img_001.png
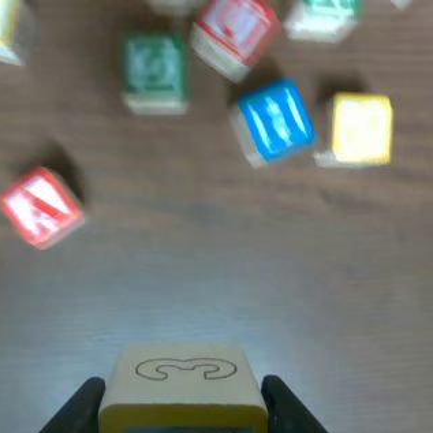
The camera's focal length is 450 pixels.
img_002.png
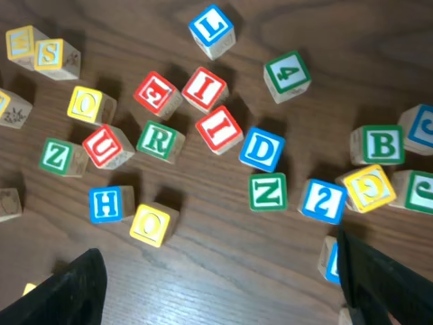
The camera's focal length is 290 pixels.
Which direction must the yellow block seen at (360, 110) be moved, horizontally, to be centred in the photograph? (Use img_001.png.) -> Left.
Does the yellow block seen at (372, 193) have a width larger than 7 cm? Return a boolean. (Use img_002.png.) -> False
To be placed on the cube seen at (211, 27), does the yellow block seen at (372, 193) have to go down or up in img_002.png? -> Up.
